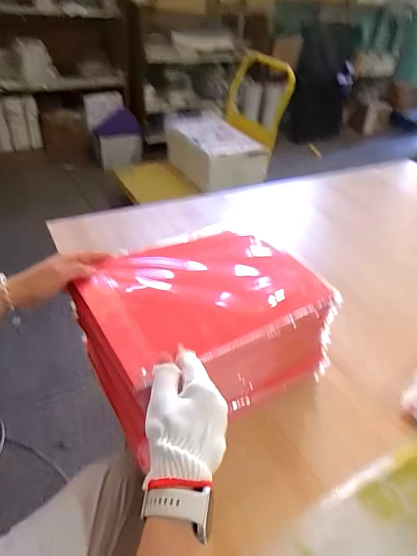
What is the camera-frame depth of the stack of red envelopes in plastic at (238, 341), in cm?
57.3
